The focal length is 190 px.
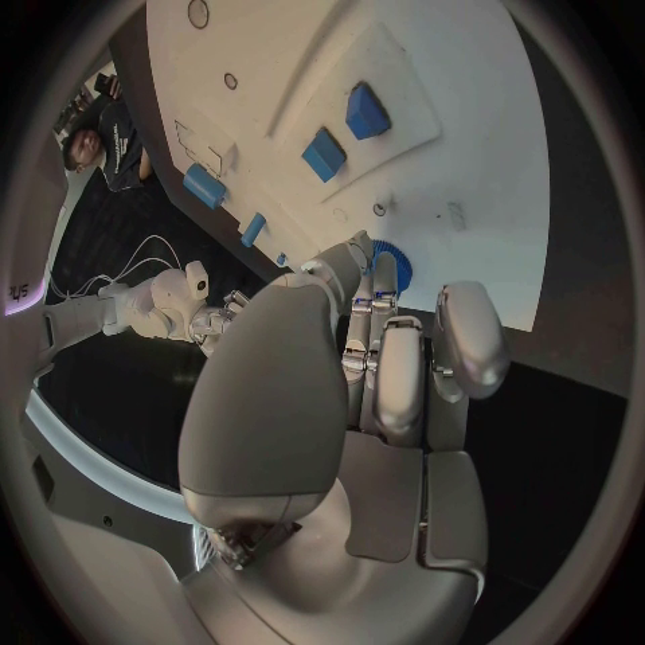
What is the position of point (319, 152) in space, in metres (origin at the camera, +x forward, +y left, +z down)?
(0.088, 0.004, -0.079)

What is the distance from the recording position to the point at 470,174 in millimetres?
66

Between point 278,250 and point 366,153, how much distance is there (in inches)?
8.50

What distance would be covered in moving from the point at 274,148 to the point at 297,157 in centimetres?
2.8

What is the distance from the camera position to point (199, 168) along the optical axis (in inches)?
7.12

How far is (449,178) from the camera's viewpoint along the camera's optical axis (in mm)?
77

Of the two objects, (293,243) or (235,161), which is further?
(293,243)

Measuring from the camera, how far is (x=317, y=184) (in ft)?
0.43

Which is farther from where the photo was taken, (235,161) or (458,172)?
(235,161)

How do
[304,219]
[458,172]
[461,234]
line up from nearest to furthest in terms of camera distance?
[458,172]
[461,234]
[304,219]

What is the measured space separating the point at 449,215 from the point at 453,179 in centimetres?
2.3

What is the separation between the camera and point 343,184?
11.8cm

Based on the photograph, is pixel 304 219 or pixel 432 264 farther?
pixel 304 219

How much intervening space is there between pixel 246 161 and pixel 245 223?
0.397ft

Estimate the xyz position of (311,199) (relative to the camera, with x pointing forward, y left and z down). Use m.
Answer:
(0.154, 0.013, -0.091)

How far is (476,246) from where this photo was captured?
0.319 ft

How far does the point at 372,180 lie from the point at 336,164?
30 millimetres

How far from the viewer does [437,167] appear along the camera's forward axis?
0.08 m

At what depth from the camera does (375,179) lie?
0.11 meters

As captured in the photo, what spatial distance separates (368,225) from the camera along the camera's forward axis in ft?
0.49

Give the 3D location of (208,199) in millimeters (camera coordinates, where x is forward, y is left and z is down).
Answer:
(202, 162, -138)

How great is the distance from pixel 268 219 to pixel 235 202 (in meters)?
0.08

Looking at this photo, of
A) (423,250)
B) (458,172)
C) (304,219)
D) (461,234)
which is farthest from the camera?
(304,219)
